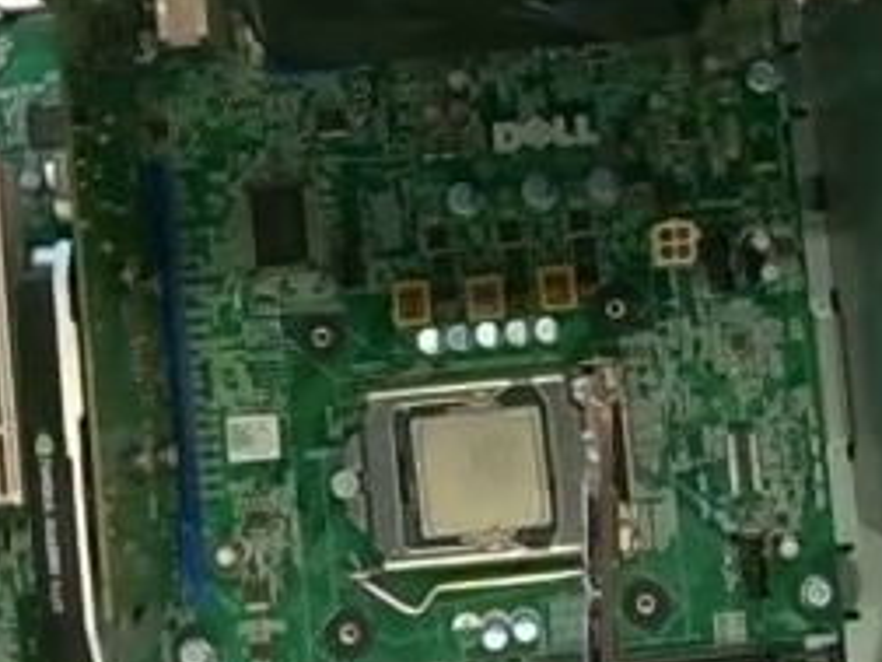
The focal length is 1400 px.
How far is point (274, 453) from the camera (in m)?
0.351
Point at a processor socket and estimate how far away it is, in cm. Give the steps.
Location: (470, 464)
Edges: (466, 381), (480, 563)
Size in the image = √((480 − 466)² + (563 − 381)²) = 183 px
True size ≈ 4.5 cm
Depth = focal length × true size / size in the image = 1400 × 4.5 / 183 = 34.4 cm
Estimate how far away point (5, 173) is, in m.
0.342
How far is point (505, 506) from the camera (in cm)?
34.6
